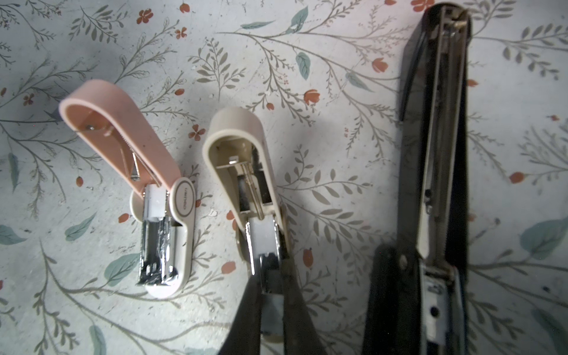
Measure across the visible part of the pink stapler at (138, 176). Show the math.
True span ≈ 10.6 cm
Endpoints: (95, 80), (186, 281)
Span in the image = √((186 − 95)² + (281 − 80)²) = 221 px
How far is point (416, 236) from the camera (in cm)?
9.4
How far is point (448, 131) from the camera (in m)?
0.100
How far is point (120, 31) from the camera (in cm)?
18.5
